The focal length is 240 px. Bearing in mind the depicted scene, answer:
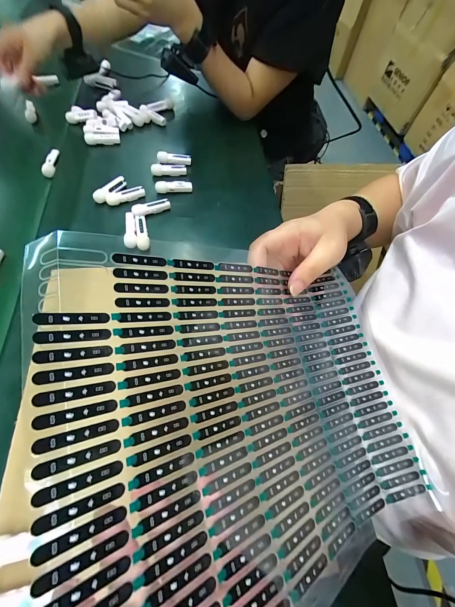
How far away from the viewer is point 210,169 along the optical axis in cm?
69.6

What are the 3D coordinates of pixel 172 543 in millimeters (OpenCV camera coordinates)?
(-26, 113, 114)

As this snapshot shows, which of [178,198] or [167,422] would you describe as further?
[178,198]

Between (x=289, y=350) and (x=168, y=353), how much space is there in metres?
0.108

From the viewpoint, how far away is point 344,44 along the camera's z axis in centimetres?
154.7

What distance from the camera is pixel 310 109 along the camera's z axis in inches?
26.66

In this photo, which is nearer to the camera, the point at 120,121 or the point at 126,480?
the point at 126,480

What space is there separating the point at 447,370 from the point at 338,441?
0.098 meters

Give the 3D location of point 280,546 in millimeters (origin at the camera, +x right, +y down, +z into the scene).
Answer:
(30, 139, 139)

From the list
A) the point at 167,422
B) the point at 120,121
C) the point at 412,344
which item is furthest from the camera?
the point at 120,121

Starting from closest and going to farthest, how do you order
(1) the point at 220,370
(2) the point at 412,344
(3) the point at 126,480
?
(3) the point at 126,480 → (1) the point at 220,370 → (2) the point at 412,344

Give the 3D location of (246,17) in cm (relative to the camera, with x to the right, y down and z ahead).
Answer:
(3.4, -50.9, 43.4)

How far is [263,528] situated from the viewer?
13.9cm

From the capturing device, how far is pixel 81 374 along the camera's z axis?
0.383ft

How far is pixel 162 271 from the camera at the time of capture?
160mm

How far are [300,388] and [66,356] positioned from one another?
0.164m

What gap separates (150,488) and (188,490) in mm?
21

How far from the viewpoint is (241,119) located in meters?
0.592

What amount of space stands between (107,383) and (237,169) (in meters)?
0.746

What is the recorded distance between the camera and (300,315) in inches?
8.99

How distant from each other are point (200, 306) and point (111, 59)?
95.8cm

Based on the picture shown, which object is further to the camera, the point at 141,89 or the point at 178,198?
the point at 141,89

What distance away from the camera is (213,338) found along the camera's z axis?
17.0cm
